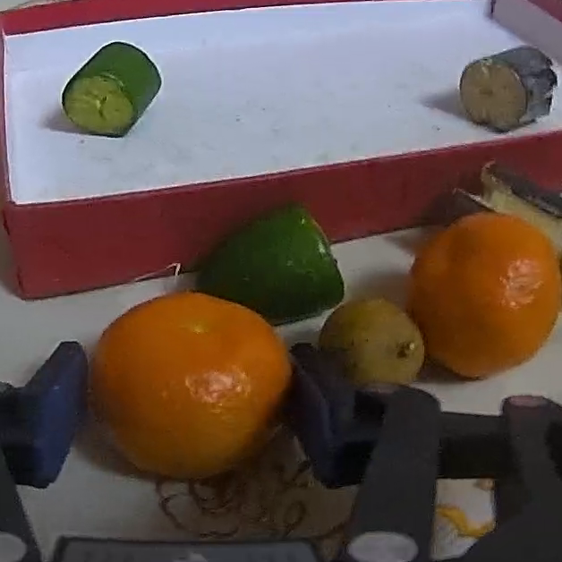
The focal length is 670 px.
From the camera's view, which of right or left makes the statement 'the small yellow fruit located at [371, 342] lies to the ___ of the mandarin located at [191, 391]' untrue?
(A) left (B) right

(A)

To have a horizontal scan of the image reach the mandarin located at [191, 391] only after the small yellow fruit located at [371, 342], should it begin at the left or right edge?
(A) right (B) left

(A)

